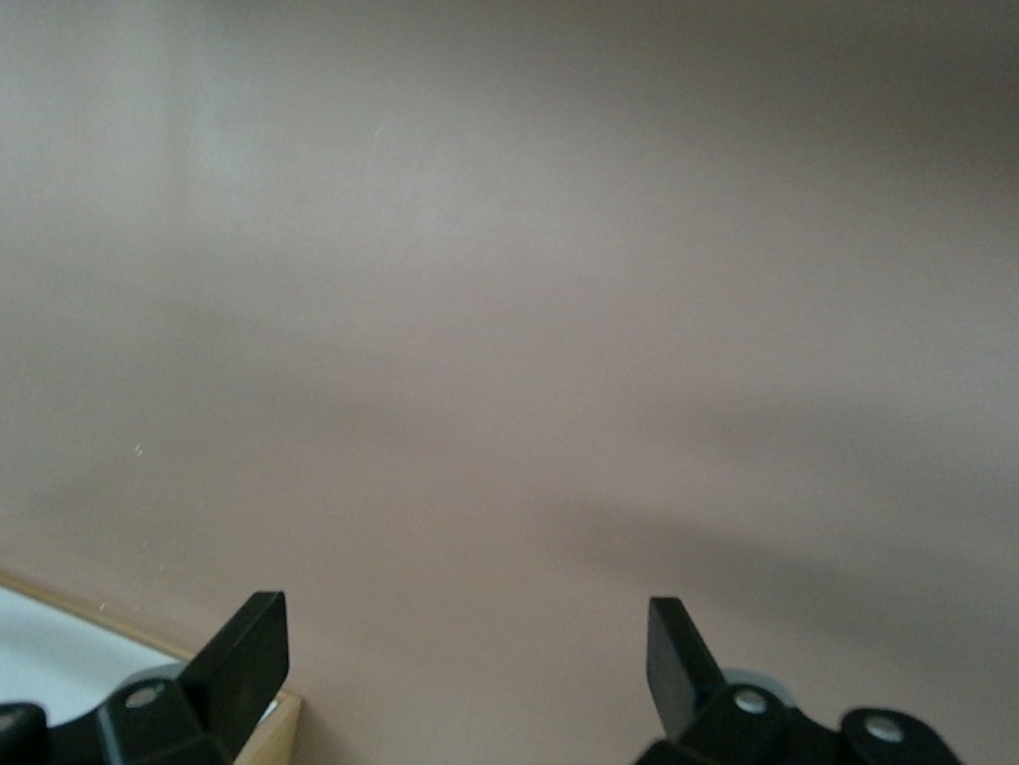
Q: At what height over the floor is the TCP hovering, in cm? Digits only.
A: 22.3
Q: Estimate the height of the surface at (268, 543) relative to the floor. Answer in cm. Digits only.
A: 0.0
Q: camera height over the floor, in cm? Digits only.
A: 37.1
